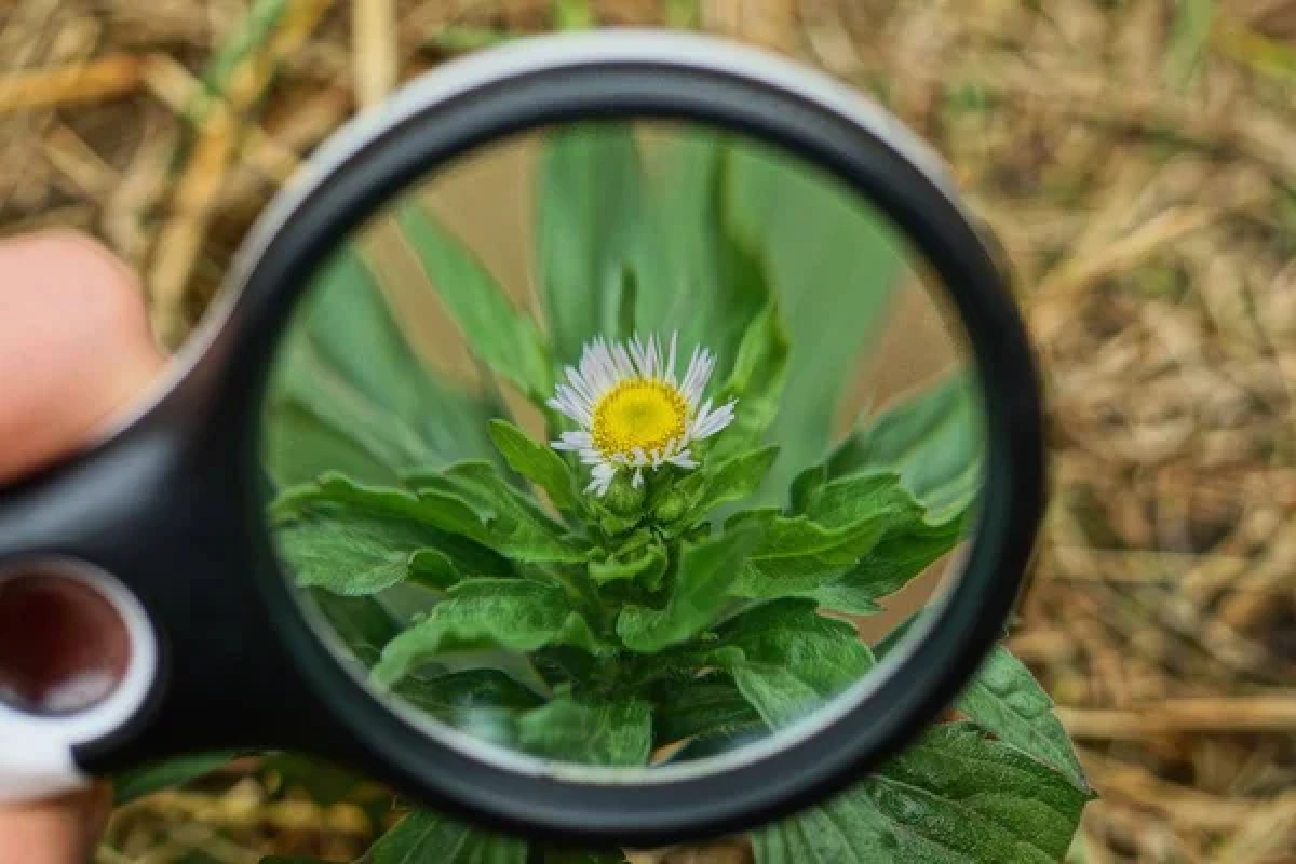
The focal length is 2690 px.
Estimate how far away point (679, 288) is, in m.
0.279
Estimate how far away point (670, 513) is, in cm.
25.8
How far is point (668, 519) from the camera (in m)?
0.258
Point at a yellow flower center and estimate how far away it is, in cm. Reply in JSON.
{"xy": [638, 417], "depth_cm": 26.2}
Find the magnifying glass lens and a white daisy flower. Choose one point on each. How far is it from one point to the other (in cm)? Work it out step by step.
Magnifying glass lens: pixel (625, 452), depth ≈ 26.0 cm
White daisy flower: pixel (636, 409), depth ≈ 26.3 cm
Gap in the image plane ≈ 0.4 cm
Depth gap = 26.3 − 26.0 = 0.3 cm
Distance = √(gap in the image plane² + depth gap²) = √(0.4² + 0.3²) = 0.5 cm
